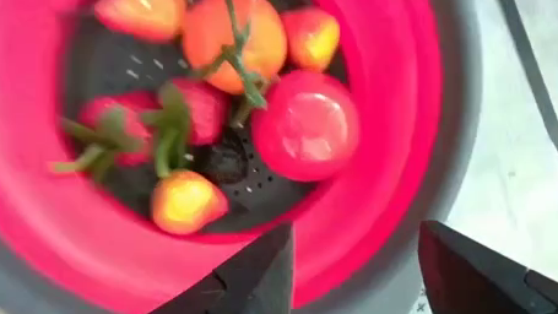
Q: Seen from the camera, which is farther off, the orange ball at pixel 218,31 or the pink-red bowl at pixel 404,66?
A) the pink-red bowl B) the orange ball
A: A
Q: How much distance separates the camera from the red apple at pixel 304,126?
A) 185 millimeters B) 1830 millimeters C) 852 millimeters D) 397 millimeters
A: A
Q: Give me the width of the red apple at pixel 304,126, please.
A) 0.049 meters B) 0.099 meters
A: A
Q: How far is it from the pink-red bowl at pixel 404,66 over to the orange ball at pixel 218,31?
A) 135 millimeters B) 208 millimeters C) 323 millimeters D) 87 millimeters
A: D
